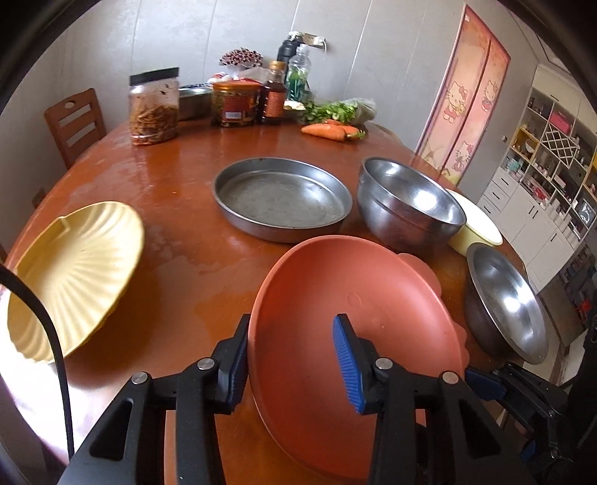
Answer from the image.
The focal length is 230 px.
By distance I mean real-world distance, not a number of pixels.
Distance from point (258, 197) to point (297, 368)? Roughly is fine.
174 mm
Give me the depth of point (350, 378). Roughly is fine.
78 mm
Please tell me the depth of point (160, 261) as seen from the camera. Roughly is fine.
154 mm
Point (258, 197): more than 500 mm from the lens or not?
nope
What is the Euclidean distance between point (150, 335) and point (160, 261)? Roughly is fine.
62 mm
In this picture, how far from the camera is point (265, 415)? Roughly is fine.
76 mm
How far is point (297, 368) from me, looking through this camera? Roughly is fine.
111 mm
